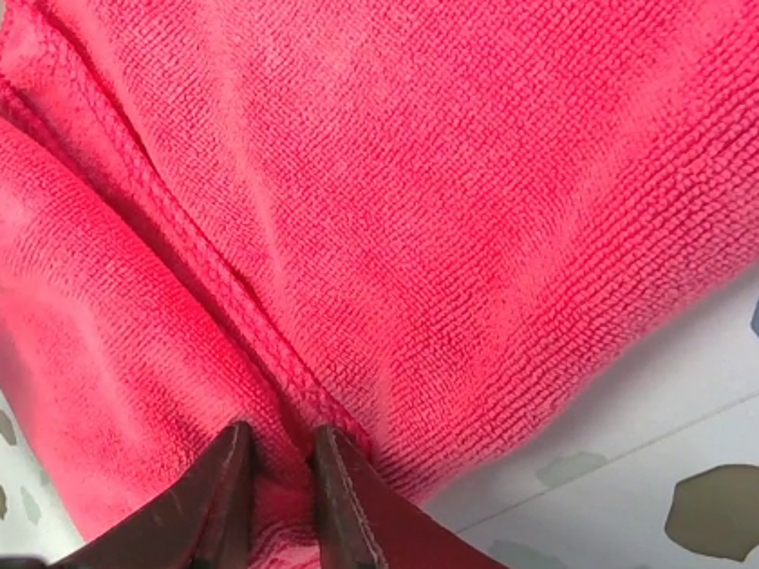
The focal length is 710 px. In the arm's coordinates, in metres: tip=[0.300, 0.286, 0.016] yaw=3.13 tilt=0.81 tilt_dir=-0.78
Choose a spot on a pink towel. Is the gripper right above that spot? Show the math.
Pink towel: at (290, 174)
Spot straight below the gripper: (284, 443)
Offset right in the image ≈ -0.001 m
Offset up in the image ≈ 0.054 m
Image right, in the arm's axes = (cos(yaw), sin(yaw)) = (cos(3.13), sin(3.13)) = (-1.000, 0.012)
Image up, in the arm's axes = (-sin(yaw), cos(yaw)) = (-0.012, -1.000)
Move = offset right * image right + offset up * image up = -0.001 * (-1.000, 0.012) + 0.054 * (-0.012, -1.000) = (0.000, -0.054) m
Goal = tip + move = (0.300, 0.286) + (0.000, -0.054) = (0.300, 0.232) m
Distance to move = sqrt(0.000^2 + (-0.054)^2) = 0.054 m
Lined up (within 0.02 m)? 0.054 >= 0.02, so no
